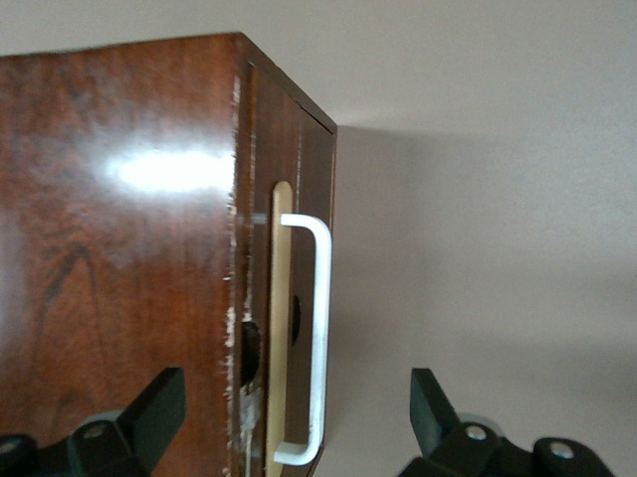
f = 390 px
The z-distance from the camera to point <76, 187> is 223 mm.
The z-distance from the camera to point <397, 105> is 378 mm.
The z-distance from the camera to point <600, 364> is 343 mm.
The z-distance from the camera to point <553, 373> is 354 mm.
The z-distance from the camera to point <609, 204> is 334 mm.
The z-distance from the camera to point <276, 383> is 251 mm.
